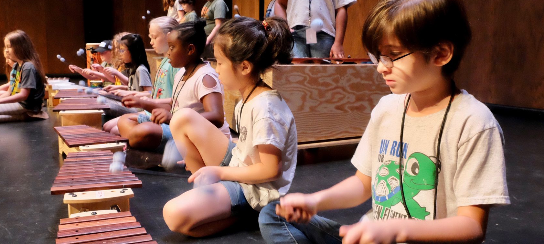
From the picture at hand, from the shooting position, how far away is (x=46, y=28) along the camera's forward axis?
12.6m

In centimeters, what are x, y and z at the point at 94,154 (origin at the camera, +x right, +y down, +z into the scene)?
(-109, 20, 292)

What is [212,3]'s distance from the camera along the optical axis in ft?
21.1

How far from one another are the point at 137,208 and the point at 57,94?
3.32 m

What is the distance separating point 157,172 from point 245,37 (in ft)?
5.65

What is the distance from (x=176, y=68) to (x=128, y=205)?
1.78m

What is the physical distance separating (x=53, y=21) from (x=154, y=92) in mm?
10122

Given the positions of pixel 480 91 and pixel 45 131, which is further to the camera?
pixel 480 91

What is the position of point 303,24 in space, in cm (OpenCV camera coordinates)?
(28, -87, 426)

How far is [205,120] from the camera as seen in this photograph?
265cm

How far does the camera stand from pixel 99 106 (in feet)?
14.8

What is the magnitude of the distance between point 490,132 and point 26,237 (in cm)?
213

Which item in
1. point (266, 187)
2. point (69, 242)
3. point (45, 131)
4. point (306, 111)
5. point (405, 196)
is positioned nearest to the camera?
point (405, 196)

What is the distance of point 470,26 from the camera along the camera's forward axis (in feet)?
4.25

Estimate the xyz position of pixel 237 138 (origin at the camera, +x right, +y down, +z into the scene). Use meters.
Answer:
(-0.24, 0.11, 3.25)

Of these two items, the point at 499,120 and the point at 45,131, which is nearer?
the point at 45,131

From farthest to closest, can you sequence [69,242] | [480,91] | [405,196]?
1. [480,91]
2. [69,242]
3. [405,196]

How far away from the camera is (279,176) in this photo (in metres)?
2.19

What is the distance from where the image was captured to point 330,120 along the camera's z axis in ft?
13.1

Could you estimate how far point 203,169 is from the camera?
6.87 ft

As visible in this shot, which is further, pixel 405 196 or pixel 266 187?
pixel 266 187

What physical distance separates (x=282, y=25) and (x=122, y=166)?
1217 millimetres

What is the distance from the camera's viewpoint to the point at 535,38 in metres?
6.69
